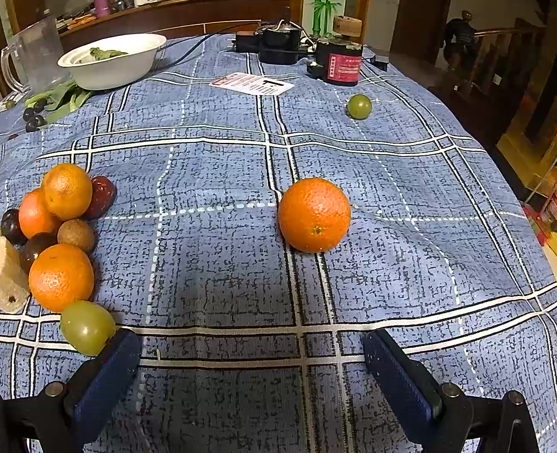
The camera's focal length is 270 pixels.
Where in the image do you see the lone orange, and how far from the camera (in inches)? (x=314, y=214), 4.7 inches
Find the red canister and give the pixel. (x=339, y=64)
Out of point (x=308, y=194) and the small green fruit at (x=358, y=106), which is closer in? point (x=308, y=194)
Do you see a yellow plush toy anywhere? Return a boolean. False
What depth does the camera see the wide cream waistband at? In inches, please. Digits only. Not found.
